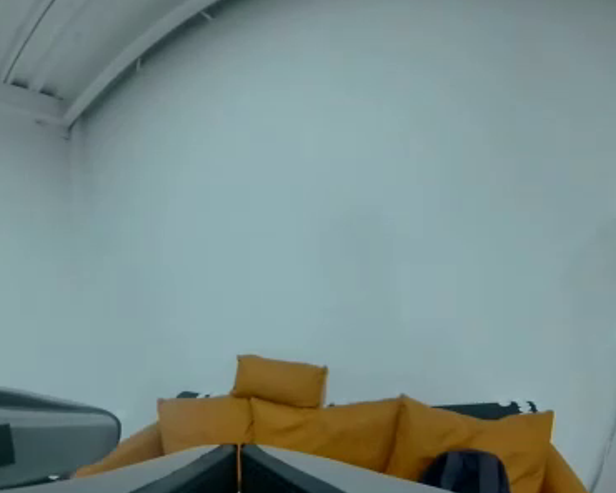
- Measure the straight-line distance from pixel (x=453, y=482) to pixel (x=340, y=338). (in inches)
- 22.1 in
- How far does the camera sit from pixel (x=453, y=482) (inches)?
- 17.2 in
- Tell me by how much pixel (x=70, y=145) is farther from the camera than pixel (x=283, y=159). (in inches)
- 15.0 in
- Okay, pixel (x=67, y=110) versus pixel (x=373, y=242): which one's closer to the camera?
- pixel (x=373, y=242)
